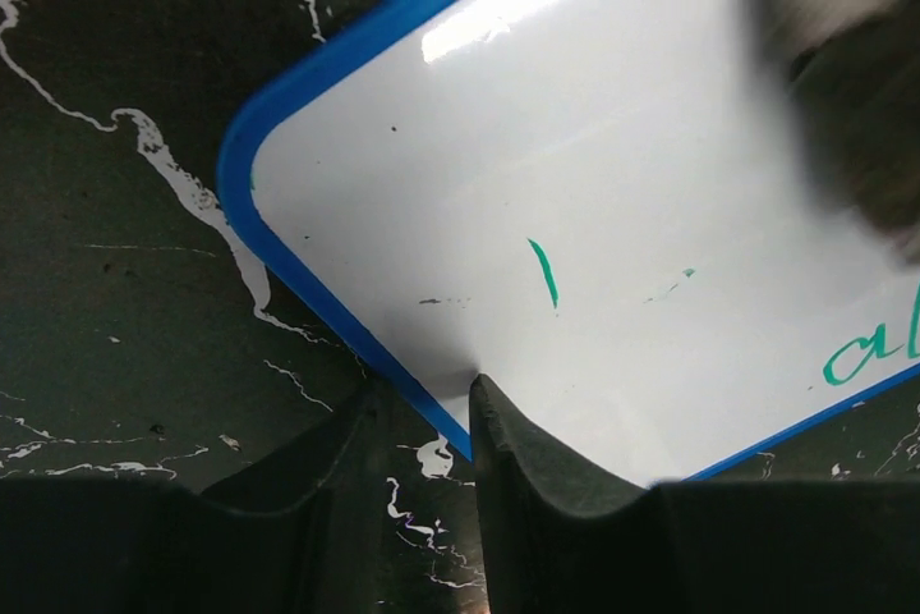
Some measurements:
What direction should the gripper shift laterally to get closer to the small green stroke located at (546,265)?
right

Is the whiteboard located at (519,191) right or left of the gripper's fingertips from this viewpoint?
right

